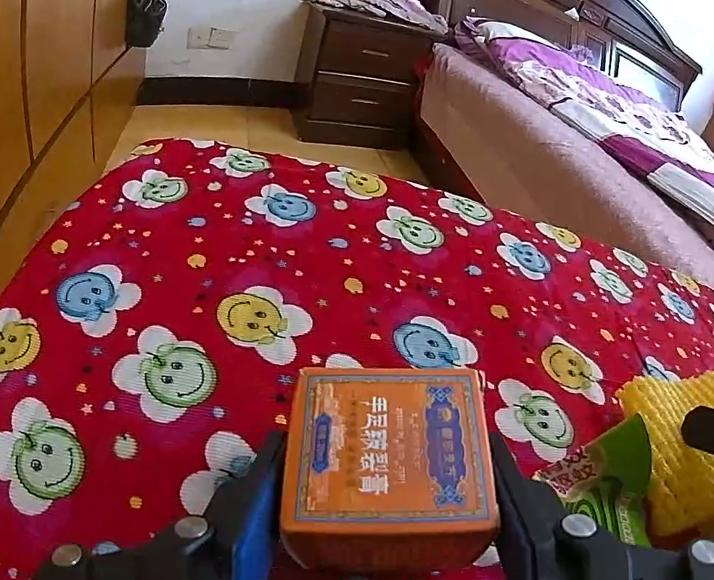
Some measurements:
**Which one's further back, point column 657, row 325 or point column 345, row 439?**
point column 657, row 325

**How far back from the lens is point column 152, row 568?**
approximately 2.4 in

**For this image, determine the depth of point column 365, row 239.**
approximately 9.3 in

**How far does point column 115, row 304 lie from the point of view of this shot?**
approximately 6.5 in

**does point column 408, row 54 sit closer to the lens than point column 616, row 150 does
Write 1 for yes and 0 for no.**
0

